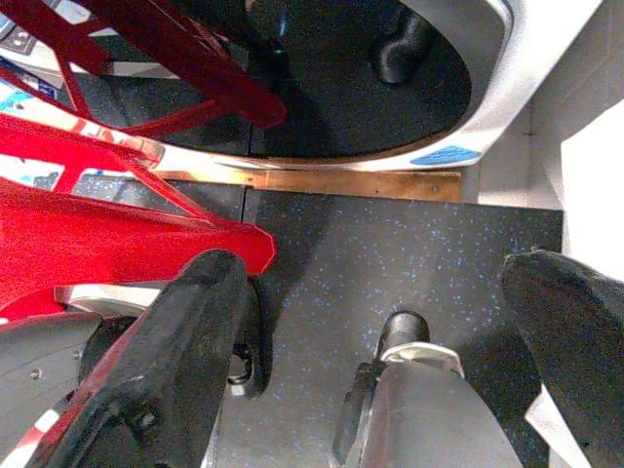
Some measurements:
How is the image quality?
Grainy, with overexposed bright areas.

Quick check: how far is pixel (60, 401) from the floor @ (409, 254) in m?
Somewhere around 0.472 metres.

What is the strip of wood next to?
The strip of wood is next to the dark speckled mat, along its far edge.

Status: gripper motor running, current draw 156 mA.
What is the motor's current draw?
The gripper motor is drawing 156 mA.

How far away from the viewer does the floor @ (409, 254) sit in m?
Close to 0.598 metres.

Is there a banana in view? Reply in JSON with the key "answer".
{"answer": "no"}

